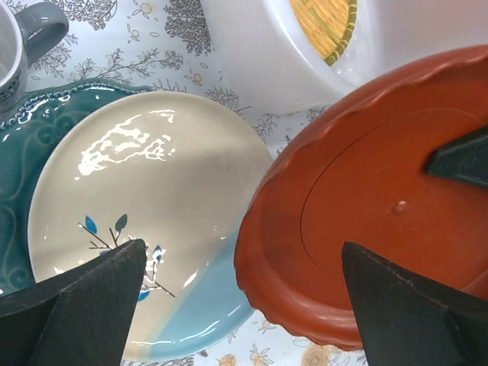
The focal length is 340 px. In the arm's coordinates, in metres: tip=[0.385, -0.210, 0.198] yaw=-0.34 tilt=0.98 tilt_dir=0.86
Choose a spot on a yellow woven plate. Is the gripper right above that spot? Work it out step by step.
Yellow woven plate: at (327, 20)
Where the gripper would land: (234, 246)
Gap right in the image ≈ 0.179 m
Gap up in the image ≈ 0.223 m
Image right, in the arm's axes = (cos(yaw), sin(yaw)) = (cos(-0.34), sin(-0.34)) = (0.943, -0.333)
Image up, in the arm's axes = (-sin(yaw), cos(yaw)) = (0.333, 0.943)
Move = gap right · image right + gap up · image up = 0.179 · (0.943, -0.333) + 0.223 · (0.333, 0.943) = (0.243, 0.151) m
Target = tip + move = (0.385, -0.210) + (0.243, 0.151) = (0.628, -0.059) m
Length of the move = √(0.243² + 0.151²) = 0.286 m
Lined up (within 0.02 m)? 0.286 ≥ 0.02, so no
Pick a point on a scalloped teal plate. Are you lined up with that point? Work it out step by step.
Scalloped teal plate: at (16, 144)
Where the gripper would land: (234, 246)
Gap right in the image ≈ -0.099 m
Gap up in the image ≈ 0.058 m
Image right, in the arm's axes = (cos(yaw), sin(yaw)) = (cos(-0.34), sin(-0.34)) = (0.943, -0.333)
Image up, in the arm's axes = (-sin(yaw), cos(yaw)) = (0.333, 0.943)
Move = gap right · image right + gap up · image up = -0.099 · (0.943, -0.333) + 0.058 · (0.333, 0.943) = (-0.074, 0.088) m
Target = tip + move = (0.385, -0.210) + (-0.074, 0.088) = (0.311, -0.122) m
Length of the move = √((-0.074)² + 0.088²) = 0.115 m
Lined up (within 0.02 m)? 0.115 ≥ 0.02, so no
